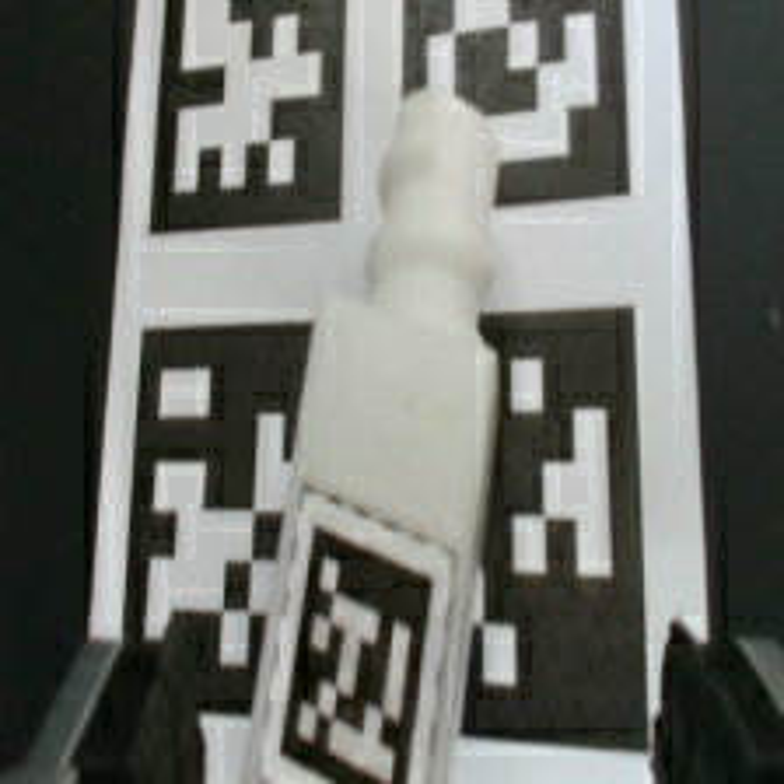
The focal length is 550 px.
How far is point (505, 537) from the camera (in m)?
0.11
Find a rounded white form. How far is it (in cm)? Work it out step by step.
Pixel: (432, 257)
Opposite edges: (381, 199), (488, 215)
Size in pixels = √((488 - 381)² + (215 - 199)²) = 108 px
Real size ≈ 2.0 cm
Distance = focal length × real size / size in pixels = 550 × 2.0 / 108 = 10.2 cm
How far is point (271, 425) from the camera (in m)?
0.12
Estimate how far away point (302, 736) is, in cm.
8.5
